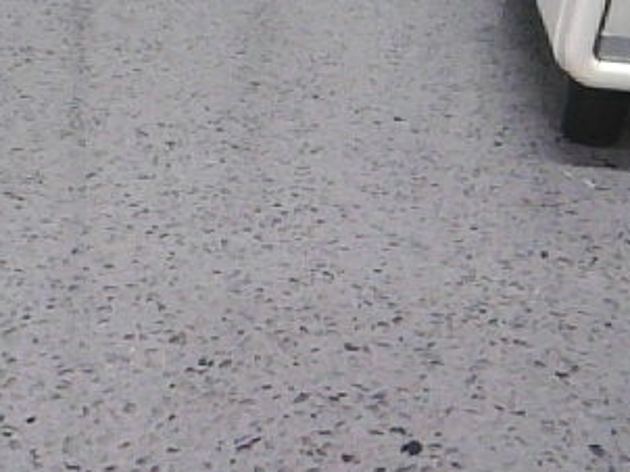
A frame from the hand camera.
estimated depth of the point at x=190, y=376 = 20.7cm.
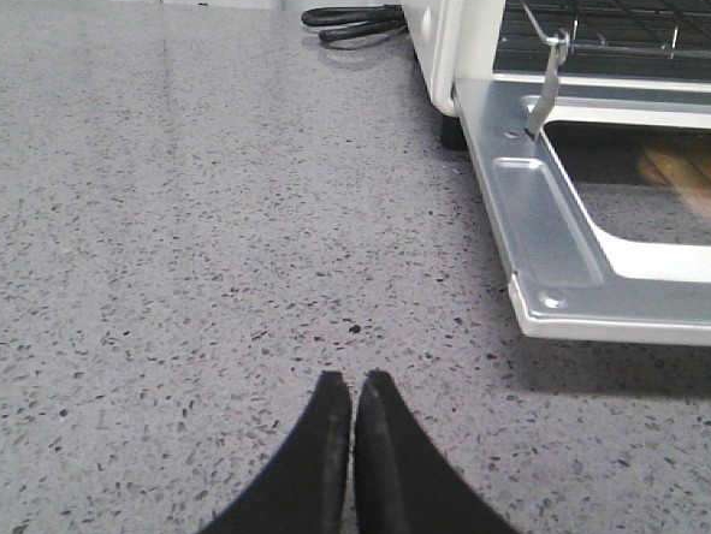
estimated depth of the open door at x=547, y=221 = 18.3cm.
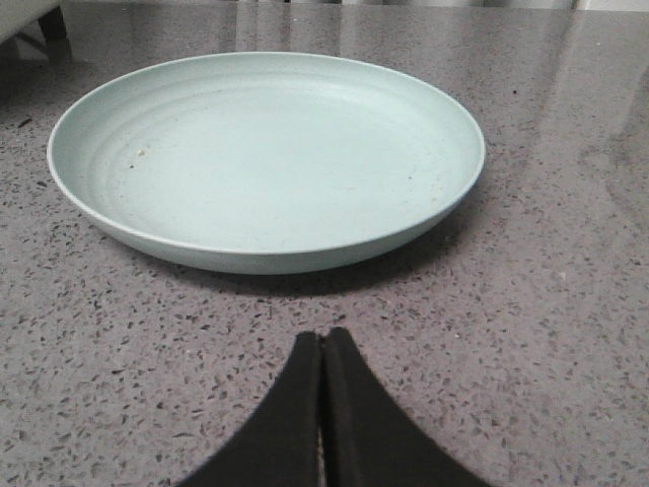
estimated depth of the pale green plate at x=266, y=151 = 27.2cm.
